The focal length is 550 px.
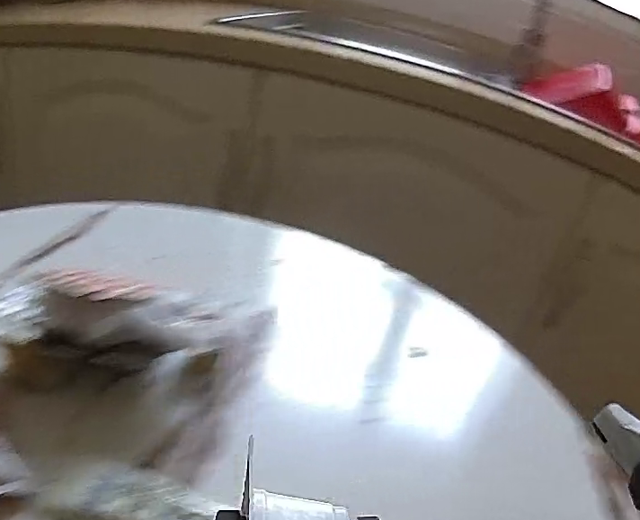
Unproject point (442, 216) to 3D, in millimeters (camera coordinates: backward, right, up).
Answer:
(-737, 158, 60)

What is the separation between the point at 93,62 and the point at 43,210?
41.2 centimetres

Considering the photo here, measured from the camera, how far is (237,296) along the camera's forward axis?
15.34 inches

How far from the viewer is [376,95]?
68.9 centimetres

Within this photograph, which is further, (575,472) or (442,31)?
(442,31)

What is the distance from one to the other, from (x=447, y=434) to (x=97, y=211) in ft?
1.080

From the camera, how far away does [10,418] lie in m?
0.259

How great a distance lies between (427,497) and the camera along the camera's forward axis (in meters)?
0.272

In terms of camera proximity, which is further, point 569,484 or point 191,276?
point 191,276

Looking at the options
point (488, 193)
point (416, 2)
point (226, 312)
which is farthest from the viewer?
point (416, 2)

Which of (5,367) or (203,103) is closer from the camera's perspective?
(5,367)

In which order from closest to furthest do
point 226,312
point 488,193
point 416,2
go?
point 226,312 < point 488,193 < point 416,2

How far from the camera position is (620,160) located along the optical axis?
639 millimetres

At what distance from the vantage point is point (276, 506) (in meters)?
0.107

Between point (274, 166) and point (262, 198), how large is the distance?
0.170 feet

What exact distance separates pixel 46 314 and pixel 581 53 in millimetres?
1156

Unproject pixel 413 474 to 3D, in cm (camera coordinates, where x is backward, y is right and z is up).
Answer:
(-28.4, 5.1, -11.1)

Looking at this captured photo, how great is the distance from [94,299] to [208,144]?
0.546m

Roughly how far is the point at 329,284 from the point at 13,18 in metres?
0.809

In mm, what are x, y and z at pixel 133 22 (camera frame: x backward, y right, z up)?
(-769, -262, 365)

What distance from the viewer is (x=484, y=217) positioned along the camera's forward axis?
0.721 m

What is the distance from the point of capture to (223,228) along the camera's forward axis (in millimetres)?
466

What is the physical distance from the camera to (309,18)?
1145mm
